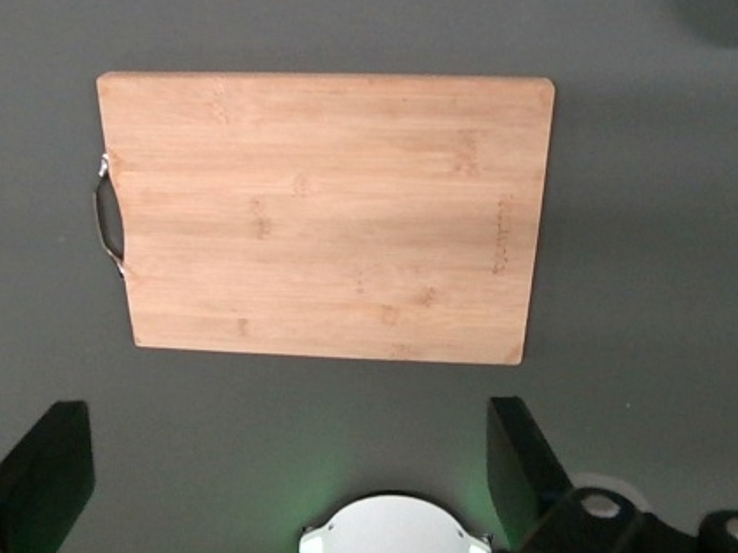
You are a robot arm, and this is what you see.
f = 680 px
Along the approach axis only, how far from the fingertips to the wooden cutting board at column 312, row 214, in inches? Answer: 14.3 inches
Homework: in the wrist camera image, how far above or below the gripper axis is the wooden cutting board, in inches? Answer: Up 0.3 inches
